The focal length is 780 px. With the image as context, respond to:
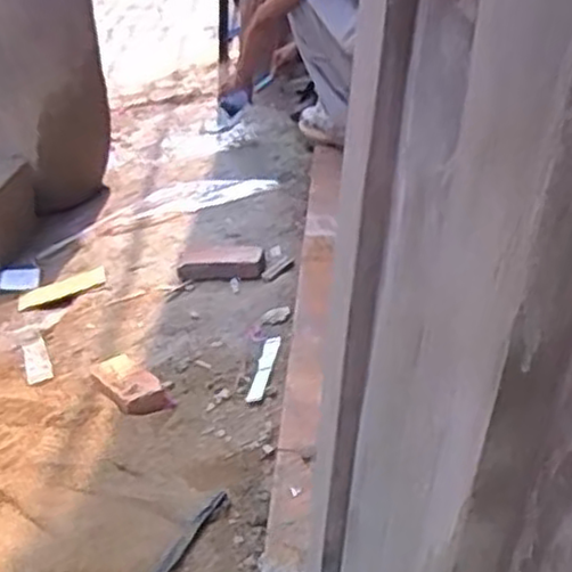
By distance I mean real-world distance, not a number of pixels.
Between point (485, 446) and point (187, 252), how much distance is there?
159.5 centimetres

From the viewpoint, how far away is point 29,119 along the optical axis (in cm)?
193.7

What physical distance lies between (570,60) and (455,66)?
0.163m

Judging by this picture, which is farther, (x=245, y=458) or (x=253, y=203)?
(x=253, y=203)

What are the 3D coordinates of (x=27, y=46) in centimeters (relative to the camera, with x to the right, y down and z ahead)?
(-56.9, -51.5, 187.8)

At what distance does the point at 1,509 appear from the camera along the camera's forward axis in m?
0.981

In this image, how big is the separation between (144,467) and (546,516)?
966mm

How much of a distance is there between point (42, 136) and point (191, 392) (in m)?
0.930

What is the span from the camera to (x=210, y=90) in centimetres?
289.6

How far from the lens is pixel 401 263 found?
0.433m

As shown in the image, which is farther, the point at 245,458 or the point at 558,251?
the point at 245,458

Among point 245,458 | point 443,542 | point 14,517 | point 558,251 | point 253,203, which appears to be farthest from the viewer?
point 253,203

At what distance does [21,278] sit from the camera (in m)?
1.842

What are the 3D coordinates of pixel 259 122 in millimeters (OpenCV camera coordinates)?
(-77, -478, 2496)

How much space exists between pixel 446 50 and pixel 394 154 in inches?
3.54

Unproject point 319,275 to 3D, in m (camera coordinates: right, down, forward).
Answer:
(0.071, -0.015, 1.626)

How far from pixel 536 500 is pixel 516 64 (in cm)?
12.7

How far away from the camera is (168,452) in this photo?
1160mm

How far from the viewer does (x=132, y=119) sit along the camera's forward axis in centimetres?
274.2

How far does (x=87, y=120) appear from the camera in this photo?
2022 millimetres

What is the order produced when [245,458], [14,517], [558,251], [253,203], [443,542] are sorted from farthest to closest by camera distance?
[253,203] > [245,458] > [14,517] > [443,542] > [558,251]

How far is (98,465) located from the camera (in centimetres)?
111.1
